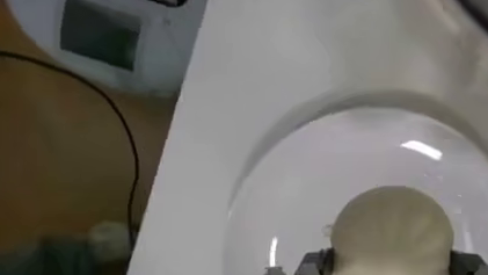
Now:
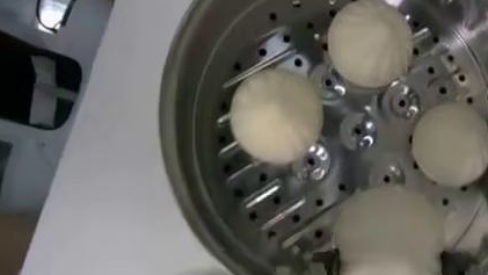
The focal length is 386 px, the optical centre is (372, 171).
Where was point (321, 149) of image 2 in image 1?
out of view
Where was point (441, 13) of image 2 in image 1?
out of view
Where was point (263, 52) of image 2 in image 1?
out of view
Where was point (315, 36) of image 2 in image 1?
out of view
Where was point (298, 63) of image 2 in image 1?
out of view
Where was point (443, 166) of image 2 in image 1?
out of view
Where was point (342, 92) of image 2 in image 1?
out of view
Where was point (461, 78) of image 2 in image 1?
out of view
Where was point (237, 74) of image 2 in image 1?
out of view
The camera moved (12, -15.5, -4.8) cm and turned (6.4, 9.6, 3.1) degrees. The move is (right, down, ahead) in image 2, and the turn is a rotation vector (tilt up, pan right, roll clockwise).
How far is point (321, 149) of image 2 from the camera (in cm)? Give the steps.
Same point in image 1: out of view, so can't triangulate
Depth: about 34.7 cm
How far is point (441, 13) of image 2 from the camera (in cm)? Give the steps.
Same point in image 1: out of view, so can't triangulate
Depth: about 36.8 cm
